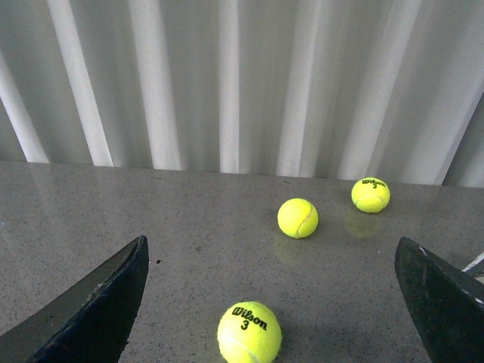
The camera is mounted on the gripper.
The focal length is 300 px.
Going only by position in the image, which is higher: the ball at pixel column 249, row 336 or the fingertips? The fingertips.
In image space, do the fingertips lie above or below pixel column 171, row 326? Above.
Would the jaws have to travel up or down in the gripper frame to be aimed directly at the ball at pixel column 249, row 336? Down.
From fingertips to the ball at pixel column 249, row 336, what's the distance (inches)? 9.2 inches.
